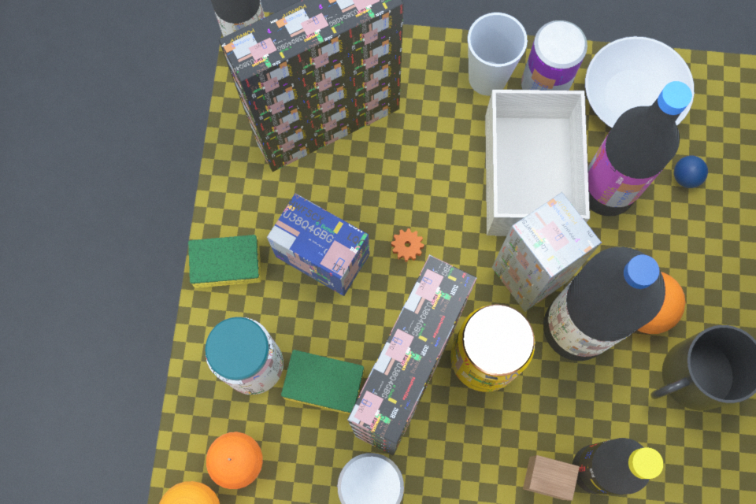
> I wonder if the cup at 496,48 is further away from the camera than the jar at 244,355.
A) Yes B) No
A)
> quick check: the point at 468,83 or the point at 133,220 closer to cam?
A) the point at 468,83 B) the point at 133,220
A)
> What distance is the block at 550,477 from the camera at?
A) 0.53m B) 1.55m C) 1.08m D) 0.76m
C)
> what is distance of the ball at 691,172 to the camera
A) 1.19m B) 0.57m C) 0.28m
A)
> Give the 3D distance separating the jar at 244,355 and the cup at 496,48.
A) 0.27m B) 0.54m C) 0.38m
B)
